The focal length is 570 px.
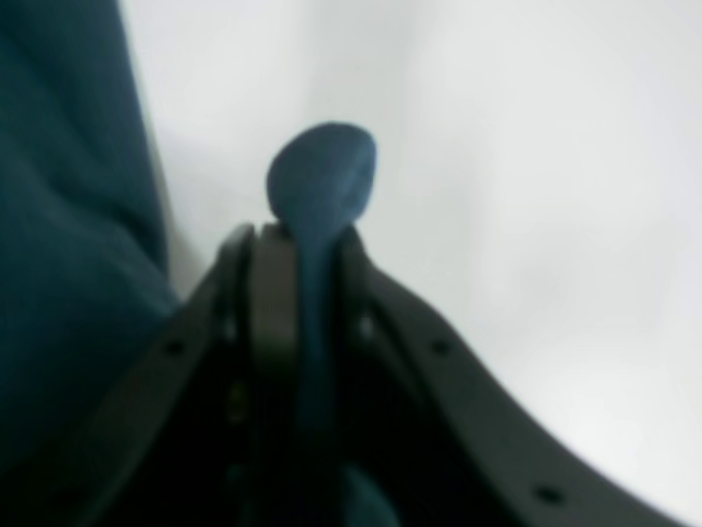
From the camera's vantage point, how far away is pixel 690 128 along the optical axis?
7.43 inches

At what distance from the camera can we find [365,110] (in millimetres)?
181

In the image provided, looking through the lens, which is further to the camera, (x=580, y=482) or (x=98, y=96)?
(x=98, y=96)

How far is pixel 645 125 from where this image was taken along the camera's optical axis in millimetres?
188

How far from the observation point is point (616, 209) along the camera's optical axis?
0.603 ft

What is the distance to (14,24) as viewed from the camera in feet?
0.498

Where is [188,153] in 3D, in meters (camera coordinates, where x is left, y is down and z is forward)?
(0.051, -0.034, 0.175)

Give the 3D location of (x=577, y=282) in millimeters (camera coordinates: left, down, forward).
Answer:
(-69, 6, 180)

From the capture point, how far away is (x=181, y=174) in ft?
0.570

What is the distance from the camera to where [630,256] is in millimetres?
182

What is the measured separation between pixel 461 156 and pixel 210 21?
90 millimetres

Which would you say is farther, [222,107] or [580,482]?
[222,107]

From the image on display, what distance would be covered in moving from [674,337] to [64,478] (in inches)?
7.02

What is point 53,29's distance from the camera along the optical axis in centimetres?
15.3

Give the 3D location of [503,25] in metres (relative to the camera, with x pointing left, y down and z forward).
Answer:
(-0.048, -0.075, 0.188)

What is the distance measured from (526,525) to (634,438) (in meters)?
0.141

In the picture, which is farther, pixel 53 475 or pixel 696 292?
pixel 696 292

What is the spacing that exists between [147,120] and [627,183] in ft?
0.496

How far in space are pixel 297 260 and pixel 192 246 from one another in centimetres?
7.9

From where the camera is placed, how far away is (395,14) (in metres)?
0.186
